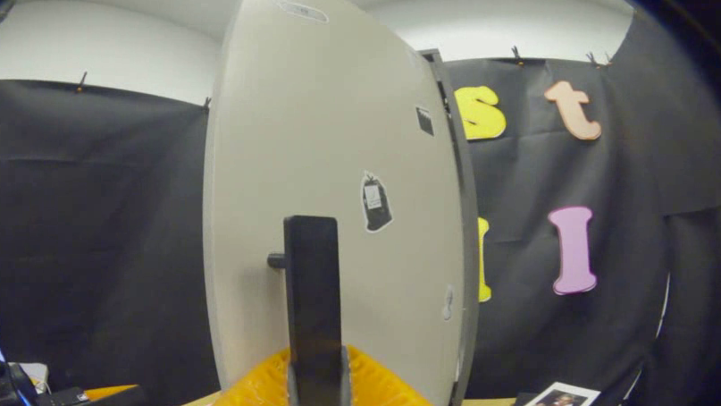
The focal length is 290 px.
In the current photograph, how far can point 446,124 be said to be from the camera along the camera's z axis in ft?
1.39

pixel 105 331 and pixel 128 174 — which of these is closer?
pixel 105 331

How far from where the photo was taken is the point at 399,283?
9.36 inches

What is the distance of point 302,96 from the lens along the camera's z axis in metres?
0.18

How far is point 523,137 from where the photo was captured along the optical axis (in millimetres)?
835

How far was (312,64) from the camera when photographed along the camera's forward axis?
0.662ft

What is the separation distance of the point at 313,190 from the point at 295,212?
0.074 ft

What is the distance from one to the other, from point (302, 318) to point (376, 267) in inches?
4.14

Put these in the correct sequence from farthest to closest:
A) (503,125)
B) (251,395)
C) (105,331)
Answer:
(503,125) → (105,331) → (251,395)

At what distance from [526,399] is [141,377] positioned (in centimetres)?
97.4

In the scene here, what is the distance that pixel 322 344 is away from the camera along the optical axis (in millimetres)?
120

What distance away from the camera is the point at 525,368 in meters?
0.65

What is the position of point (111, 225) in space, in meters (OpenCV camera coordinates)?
(-0.586, 0.038, 0.487)

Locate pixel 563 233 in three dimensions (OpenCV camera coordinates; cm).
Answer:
(61.5, 7.6, 69.9)

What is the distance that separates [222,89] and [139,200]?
64.0 centimetres

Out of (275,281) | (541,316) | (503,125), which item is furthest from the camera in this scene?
(503,125)

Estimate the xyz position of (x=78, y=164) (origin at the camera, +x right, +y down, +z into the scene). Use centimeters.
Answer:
(-67.3, -14.7, 43.7)

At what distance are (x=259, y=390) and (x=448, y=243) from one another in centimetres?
29.6

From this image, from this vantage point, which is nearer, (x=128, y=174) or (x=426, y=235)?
(x=426, y=235)

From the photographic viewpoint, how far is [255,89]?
6.07 inches

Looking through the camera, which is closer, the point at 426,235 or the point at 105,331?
the point at 426,235

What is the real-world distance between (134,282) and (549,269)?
1.13 metres

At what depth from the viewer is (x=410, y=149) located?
300 millimetres
